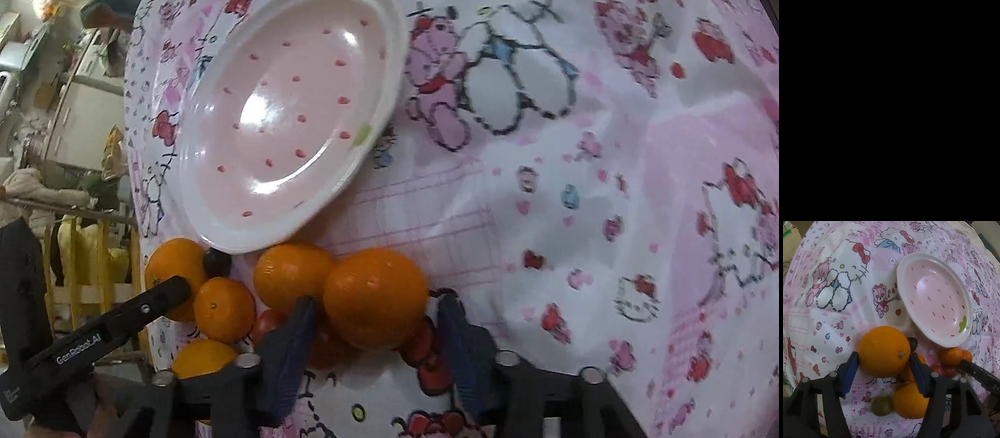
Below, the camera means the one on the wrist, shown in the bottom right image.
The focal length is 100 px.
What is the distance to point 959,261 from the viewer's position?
246 millimetres

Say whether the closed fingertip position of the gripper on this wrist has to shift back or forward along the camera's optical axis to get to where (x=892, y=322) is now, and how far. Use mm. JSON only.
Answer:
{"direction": "forward", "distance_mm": 22}

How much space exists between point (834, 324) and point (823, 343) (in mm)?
27

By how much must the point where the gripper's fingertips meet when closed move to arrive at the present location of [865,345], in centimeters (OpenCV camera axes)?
(-1.7, -1.6, -2.6)

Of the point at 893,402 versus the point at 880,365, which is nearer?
the point at 880,365

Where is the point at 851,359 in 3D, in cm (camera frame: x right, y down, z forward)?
(-4.0, 3.1, 9.6)

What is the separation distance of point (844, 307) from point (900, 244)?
19.6 cm

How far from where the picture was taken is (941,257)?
0.208 metres

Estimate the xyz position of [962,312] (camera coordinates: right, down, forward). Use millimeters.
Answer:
(168, -37, 198)

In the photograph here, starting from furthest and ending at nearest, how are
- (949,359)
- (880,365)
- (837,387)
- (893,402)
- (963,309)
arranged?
(963,309), (949,359), (893,402), (880,365), (837,387)

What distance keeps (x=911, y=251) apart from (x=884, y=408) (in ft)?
0.981

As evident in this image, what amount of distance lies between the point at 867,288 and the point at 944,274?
190 mm

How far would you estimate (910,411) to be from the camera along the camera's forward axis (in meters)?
0.095

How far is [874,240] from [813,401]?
0.263 m

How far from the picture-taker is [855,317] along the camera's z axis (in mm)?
126

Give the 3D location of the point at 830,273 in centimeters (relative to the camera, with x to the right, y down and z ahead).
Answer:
(-8.6, -8.0, 11.1)

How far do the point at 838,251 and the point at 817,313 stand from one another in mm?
109

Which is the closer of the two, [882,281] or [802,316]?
[802,316]

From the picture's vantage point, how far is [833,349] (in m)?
0.110

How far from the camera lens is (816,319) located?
4.14 inches

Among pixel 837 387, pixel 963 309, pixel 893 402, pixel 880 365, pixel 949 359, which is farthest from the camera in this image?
pixel 963 309

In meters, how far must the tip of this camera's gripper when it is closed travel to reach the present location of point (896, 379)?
0.046

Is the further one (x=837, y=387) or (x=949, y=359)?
(x=949, y=359)

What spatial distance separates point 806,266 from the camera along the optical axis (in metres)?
0.126

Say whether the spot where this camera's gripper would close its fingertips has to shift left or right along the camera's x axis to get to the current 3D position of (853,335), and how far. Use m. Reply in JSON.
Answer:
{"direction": "left", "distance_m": 0.038}

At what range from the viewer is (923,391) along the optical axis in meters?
0.067

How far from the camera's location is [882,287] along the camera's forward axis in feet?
0.491
